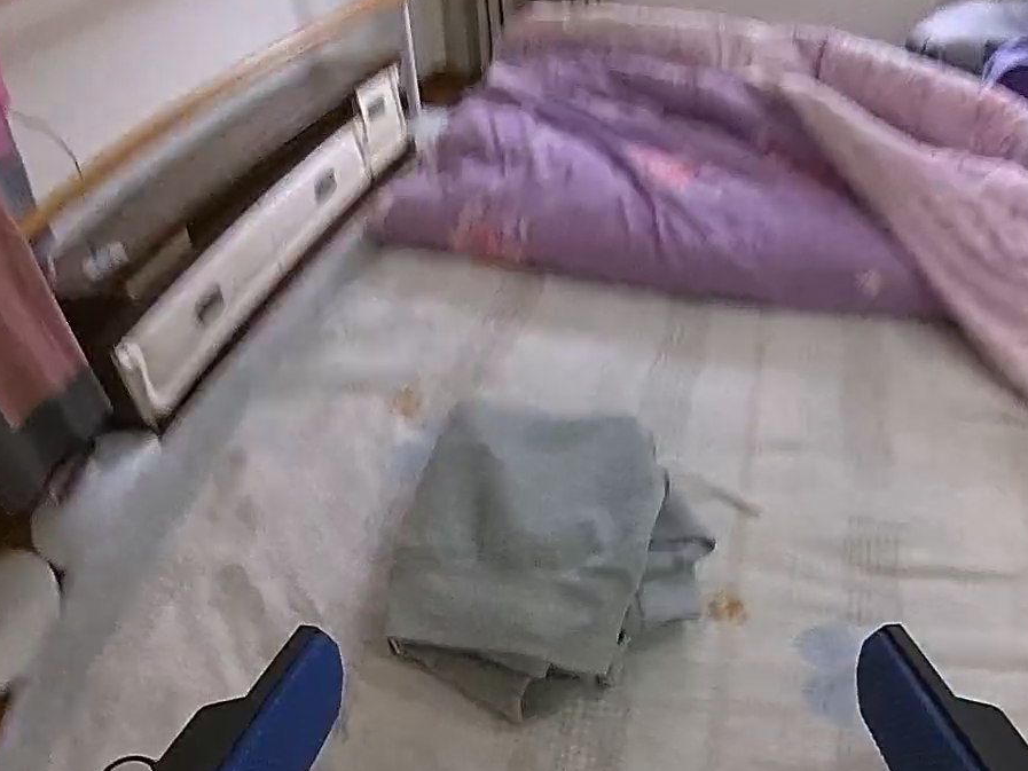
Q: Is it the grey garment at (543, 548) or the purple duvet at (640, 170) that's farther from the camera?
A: purple duvet
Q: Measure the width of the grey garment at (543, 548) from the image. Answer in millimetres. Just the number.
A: 248
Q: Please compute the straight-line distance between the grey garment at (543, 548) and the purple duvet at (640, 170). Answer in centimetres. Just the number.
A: 63.7
